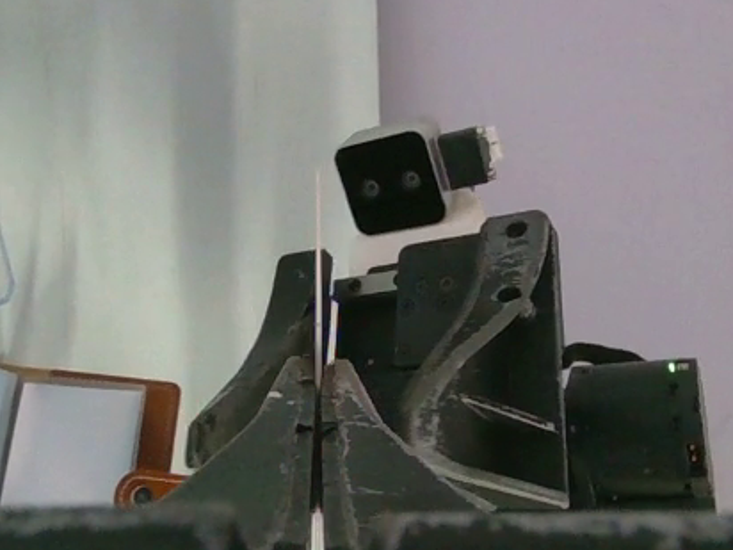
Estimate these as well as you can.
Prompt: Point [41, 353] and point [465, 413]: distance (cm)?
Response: 22.6 cm

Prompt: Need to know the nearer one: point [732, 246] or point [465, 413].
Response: Point [465, 413]

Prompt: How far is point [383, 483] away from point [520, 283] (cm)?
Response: 16.6 cm

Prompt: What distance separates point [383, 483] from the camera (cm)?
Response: 8.8 cm

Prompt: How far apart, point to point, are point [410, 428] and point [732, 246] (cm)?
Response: 60.6 cm

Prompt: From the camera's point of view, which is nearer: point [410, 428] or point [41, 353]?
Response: Point [410, 428]

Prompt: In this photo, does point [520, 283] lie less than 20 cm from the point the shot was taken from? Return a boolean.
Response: False

